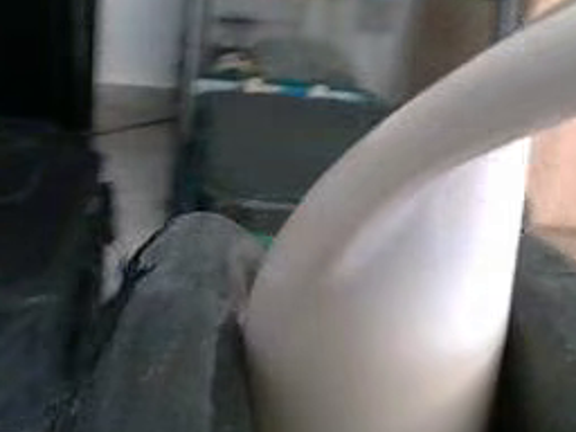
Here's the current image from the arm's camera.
- Which has more distance from the camera: the point at (511, 156) or the point at (43, 291)?
Options: the point at (43, 291) | the point at (511, 156)
- the point at (43, 291)
- I want to know how far the point at (527, 250) is from the camera.
Options: 1.6 inches | 0.8 inches | 3.3 inches
- 3.3 inches
- How far away does the point at (408, 430) sit from the point where this was shot?
Options: 2.7 inches | 1.3 inches | 12.4 inches | 5.8 inches
- 2.7 inches
- Has the point at (311, 426) got more than 4 inches of space between it and the camera?
Options: Yes | No
- No
- how far is the point at (408, 430) from the point at (43, 291) in real life
Options: 20.6 inches | 68.1 inches | 123.9 inches | 37.4 inches
- 37.4 inches
- Estimate the distance between the camera and the point at (466, 381).
Options: 0.6 inches | 2.7 inches | 1.3 inches | 0.3 inches
- 2.7 inches
